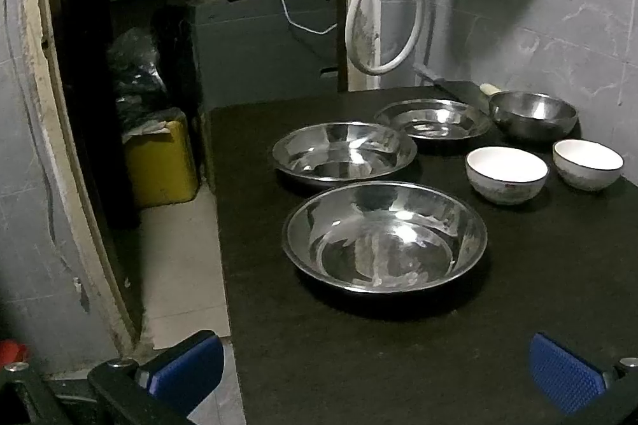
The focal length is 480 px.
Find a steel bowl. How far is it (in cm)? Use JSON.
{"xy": [365, 236], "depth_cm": 40.7}
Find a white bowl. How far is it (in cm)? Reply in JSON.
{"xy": [507, 185], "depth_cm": 45.7}
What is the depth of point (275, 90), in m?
1.35
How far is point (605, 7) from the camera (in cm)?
51.3
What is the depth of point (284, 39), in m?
1.28
